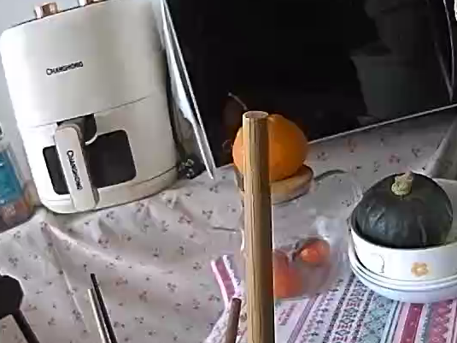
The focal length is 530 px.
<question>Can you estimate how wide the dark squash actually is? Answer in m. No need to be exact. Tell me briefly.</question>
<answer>I'd say 0.10 metres.</answer>
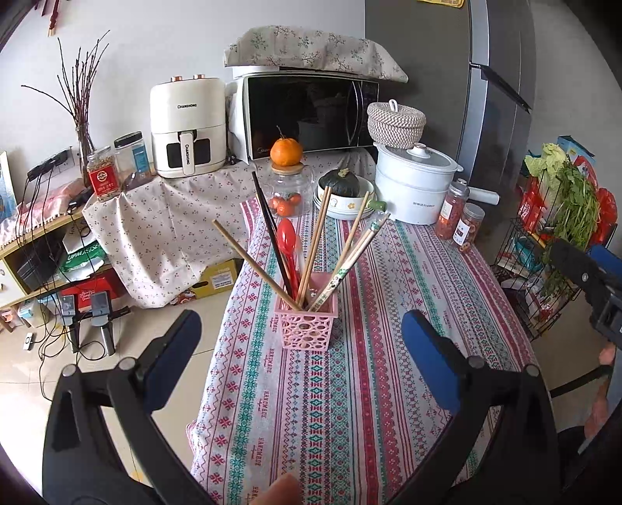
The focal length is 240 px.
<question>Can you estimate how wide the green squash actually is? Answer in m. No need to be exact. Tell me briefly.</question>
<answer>I'd say 0.10 metres.</answer>
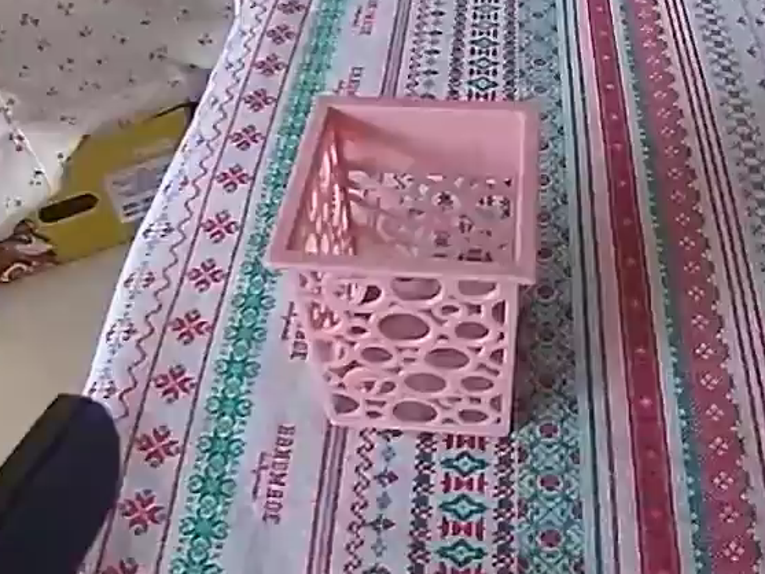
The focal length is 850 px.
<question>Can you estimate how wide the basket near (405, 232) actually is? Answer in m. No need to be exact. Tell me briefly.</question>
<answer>I'd say 0.08 metres.</answer>
